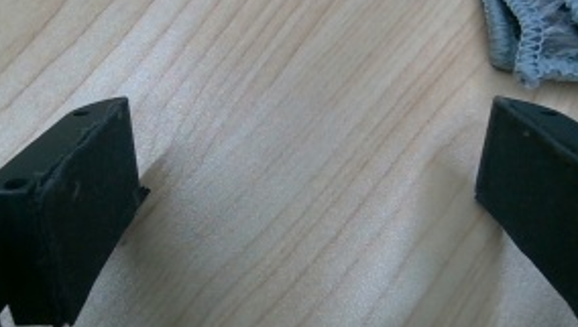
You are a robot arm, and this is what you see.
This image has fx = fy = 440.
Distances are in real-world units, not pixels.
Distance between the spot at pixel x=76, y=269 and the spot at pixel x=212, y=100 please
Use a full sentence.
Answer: The distance of the spot at pixel x=76, y=269 from the spot at pixel x=212, y=100 is about 5.5 cm.
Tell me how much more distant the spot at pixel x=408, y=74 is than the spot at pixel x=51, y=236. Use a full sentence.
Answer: The depth gap between the spot at pixel x=51, y=236 and the farther spot at pixel x=408, y=74 is 5.4 cm.
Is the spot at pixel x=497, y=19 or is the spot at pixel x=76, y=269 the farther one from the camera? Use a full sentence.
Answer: Given the spot at pixel x=497, y=19 and the spot at pixel x=76, y=269, the farther one from the lens is the spot at pixel x=497, y=19.
